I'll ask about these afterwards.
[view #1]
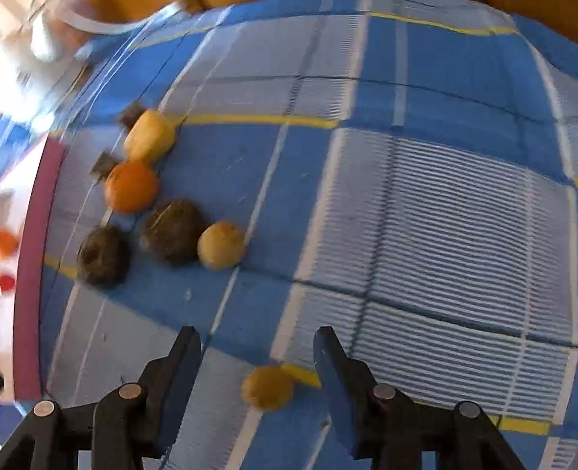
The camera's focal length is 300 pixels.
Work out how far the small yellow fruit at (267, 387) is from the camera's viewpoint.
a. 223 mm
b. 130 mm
b
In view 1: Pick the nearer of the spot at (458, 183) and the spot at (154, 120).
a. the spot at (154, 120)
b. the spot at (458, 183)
b
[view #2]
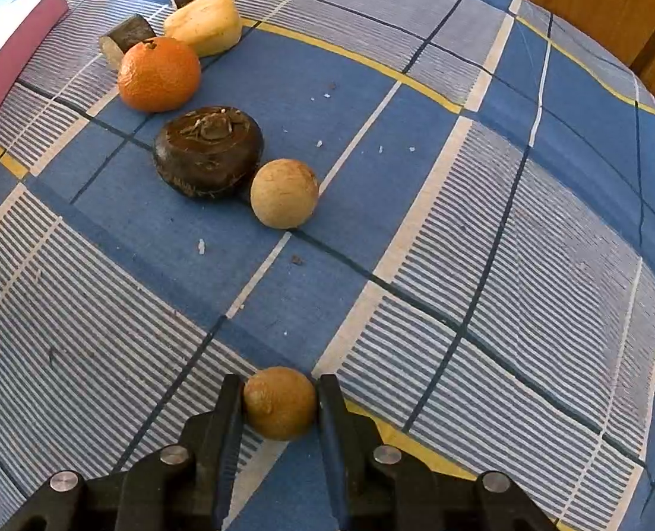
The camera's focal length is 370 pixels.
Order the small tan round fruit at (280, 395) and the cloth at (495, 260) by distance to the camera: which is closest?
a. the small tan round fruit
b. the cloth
a
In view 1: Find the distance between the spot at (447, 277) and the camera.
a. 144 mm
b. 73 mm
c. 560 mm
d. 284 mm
a
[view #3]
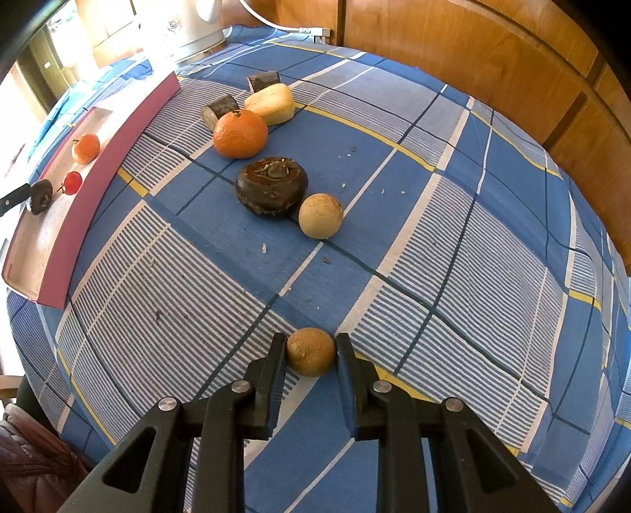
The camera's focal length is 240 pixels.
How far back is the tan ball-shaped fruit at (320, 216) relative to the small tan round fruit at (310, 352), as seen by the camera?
20 mm
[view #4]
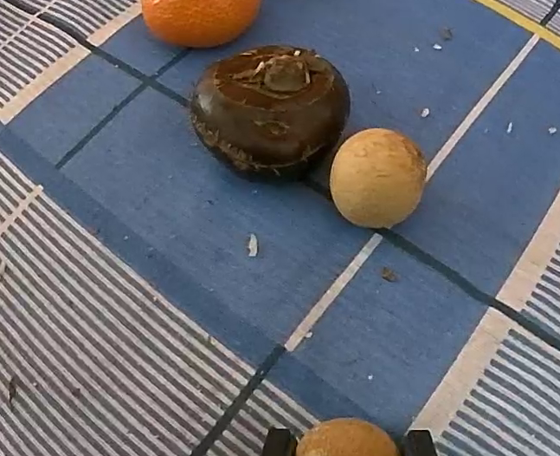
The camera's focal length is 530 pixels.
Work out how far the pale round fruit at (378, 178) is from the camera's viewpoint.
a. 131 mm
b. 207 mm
a
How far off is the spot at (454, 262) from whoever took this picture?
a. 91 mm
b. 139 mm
b
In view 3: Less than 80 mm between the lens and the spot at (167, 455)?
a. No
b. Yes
b
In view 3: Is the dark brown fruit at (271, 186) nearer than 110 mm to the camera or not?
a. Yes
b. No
b
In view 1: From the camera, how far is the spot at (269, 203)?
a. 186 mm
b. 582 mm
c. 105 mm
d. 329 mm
a
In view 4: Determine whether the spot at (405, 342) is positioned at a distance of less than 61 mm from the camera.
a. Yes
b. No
b
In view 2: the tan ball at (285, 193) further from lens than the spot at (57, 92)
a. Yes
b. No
b
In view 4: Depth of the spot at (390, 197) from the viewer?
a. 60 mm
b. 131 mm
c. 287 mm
b
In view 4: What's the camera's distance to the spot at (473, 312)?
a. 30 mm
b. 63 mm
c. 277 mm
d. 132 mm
d
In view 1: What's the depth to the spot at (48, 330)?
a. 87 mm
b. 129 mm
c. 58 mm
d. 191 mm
d
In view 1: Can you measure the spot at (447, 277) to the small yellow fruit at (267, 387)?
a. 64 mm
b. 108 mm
b
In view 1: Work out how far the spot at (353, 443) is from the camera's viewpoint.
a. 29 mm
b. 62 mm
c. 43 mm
b
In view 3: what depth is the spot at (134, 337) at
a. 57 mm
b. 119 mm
b
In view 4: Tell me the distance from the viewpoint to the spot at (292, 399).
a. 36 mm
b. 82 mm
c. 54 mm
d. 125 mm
d
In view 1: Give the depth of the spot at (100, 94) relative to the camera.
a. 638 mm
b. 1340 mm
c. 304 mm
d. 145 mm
c
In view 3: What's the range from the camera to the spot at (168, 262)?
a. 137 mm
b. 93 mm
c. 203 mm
a
